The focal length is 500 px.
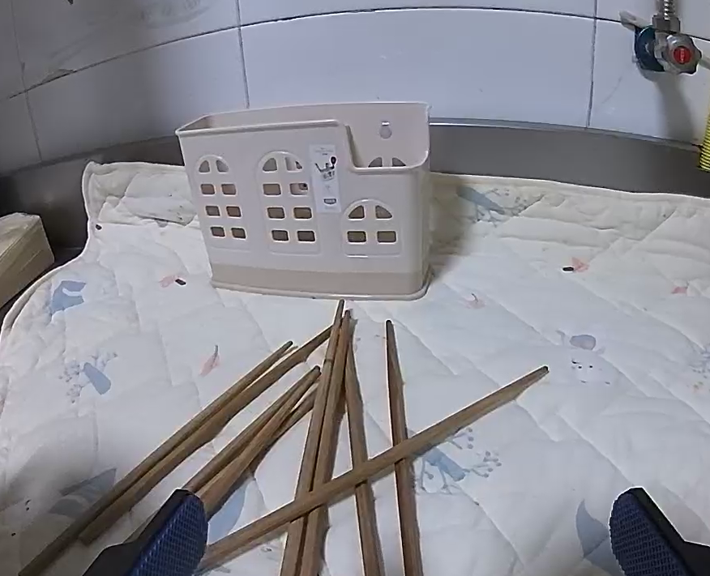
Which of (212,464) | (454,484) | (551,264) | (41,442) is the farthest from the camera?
(551,264)

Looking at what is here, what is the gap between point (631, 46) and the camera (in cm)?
36.2

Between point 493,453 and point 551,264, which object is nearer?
point 493,453

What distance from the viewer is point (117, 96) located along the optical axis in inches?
19.94

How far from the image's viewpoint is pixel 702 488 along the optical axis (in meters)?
0.203

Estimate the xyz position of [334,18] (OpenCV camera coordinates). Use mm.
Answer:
(-25, -255, 420)

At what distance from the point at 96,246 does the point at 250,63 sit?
263mm

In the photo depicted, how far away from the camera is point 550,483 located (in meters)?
0.226

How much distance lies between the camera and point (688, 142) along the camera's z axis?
1.266 ft

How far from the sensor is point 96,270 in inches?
18.58

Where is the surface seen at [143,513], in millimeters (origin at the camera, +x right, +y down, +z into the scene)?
(-120, 119, 236)

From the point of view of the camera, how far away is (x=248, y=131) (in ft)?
1.126

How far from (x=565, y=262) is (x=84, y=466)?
0.408m

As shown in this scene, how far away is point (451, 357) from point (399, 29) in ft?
0.982

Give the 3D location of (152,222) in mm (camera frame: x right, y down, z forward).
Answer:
(-224, -77, 520)

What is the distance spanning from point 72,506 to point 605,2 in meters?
0.552

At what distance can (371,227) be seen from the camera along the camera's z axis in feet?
1.191

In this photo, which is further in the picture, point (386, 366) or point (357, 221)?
point (357, 221)

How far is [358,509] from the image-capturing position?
0.226m

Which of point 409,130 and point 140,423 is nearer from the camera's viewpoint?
point 140,423

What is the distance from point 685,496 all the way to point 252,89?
0.498 metres

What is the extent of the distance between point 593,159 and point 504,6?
161 mm

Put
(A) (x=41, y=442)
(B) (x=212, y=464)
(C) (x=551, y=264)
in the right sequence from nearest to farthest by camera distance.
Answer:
(B) (x=212, y=464)
(A) (x=41, y=442)
(C) (x=551, y=264)
